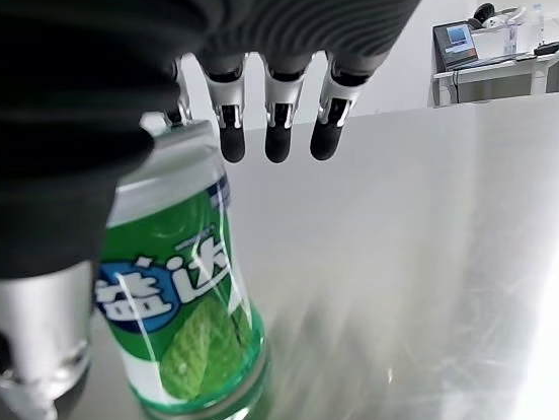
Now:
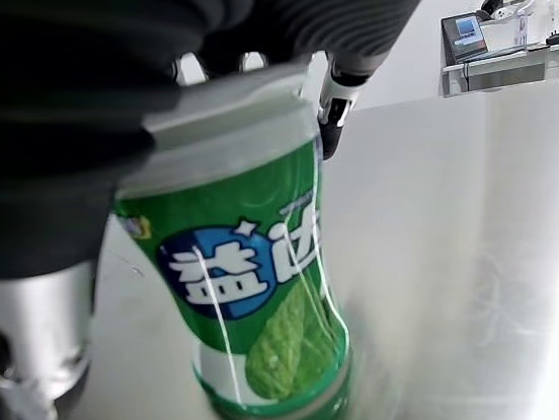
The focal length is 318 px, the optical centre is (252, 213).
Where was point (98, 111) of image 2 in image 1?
on the gripper
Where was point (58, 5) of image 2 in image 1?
on the gripper
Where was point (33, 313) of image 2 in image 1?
on the gripper
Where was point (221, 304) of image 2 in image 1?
[142, 318]
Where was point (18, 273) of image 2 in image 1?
on the gripper
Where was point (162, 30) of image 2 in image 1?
on the gripper
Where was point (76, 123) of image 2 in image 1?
on the gripper
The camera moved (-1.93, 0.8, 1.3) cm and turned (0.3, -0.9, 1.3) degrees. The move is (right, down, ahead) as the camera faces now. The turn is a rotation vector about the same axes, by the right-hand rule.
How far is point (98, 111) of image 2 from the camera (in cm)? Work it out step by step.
In image 1: it moves with the camera, so can't triangulate
Depth by eye ≈ 4.7 cm
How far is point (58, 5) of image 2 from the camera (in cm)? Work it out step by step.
In image 1: it moves with the camera, so can't triangulate
Depth by eye ≈ 4.0 cm
